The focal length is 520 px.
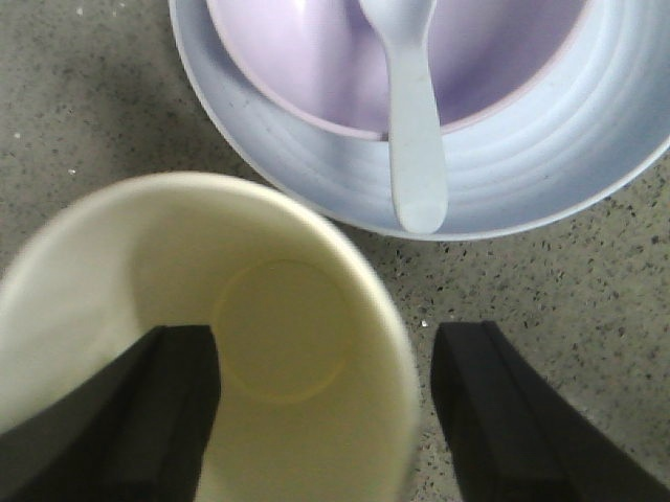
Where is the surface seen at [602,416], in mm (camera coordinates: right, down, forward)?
(115, 77, 213)

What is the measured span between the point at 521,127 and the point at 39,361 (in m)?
0.193

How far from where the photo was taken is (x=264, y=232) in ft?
0.473

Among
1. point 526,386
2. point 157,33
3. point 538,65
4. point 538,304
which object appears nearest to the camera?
point 526,386

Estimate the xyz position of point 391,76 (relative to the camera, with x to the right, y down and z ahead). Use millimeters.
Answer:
(23, -51, 172)

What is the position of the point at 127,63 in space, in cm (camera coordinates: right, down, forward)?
(-9.2, -7.9, 24.6)

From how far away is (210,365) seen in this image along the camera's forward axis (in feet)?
0.339

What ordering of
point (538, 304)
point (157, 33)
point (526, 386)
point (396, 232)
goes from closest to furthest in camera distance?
1. point (526, 386)
2. point (396, 232)
3. point (538, 304)
4. point (157, 33)

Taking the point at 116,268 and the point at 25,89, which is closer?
the point at 116,268

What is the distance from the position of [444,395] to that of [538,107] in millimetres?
155

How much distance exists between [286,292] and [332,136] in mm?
71

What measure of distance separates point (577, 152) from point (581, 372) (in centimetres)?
9.1

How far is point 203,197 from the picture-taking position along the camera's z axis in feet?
0.368

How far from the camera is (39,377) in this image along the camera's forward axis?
0.119 metres

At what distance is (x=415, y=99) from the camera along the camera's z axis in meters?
0.166

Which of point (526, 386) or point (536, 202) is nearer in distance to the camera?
point (526, 386)

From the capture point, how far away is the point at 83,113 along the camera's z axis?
248 millimetres

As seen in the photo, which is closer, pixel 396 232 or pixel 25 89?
pixel 396 232

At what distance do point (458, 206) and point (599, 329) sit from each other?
0.259 feet

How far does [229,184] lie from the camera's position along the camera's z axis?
10.3cm

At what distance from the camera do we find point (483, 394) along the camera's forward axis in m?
0.092

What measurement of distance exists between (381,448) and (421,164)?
8.4 centimetres

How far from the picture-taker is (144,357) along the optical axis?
98 mm
